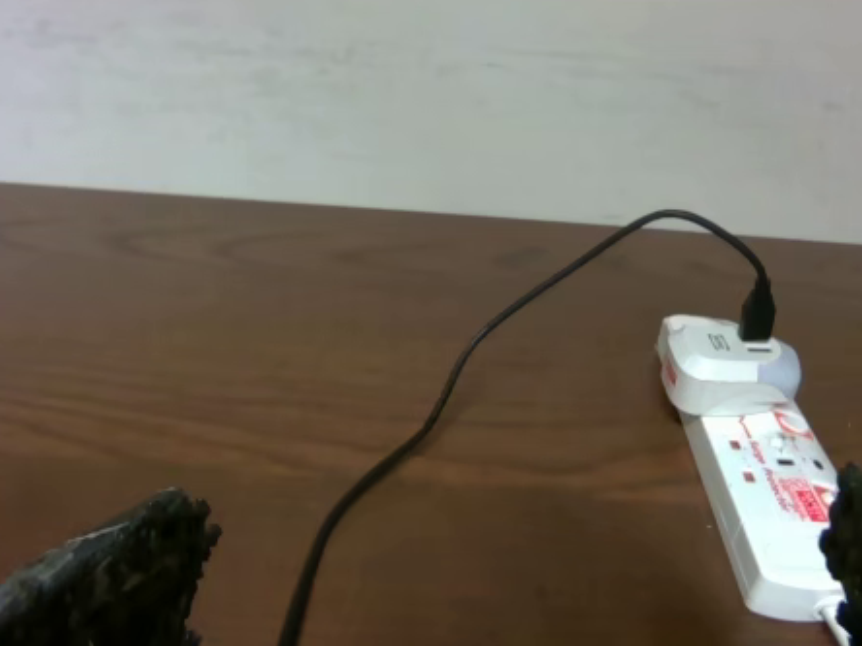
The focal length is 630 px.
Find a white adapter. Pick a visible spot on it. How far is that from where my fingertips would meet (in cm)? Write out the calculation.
Where the fingertips would meet: at (495, 540), depth ≈ 9.5 cm
White adapter: at (729, 379), depth ≈ 32.9 cm
Ahead = object depth − fingertip depth = 32.9 − 9.5 = 23.4 cm
Right of the fingertips ≈ 12.1 cm
Down from the fingertips ≈ 0.2 cm
Distance = √(ahead² + right² + down²) = √(23.4² + 12.1² + 0.2²) = 26.3 cm
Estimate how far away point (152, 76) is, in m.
0.56
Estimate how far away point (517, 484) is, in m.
0.33
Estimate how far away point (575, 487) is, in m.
0.33
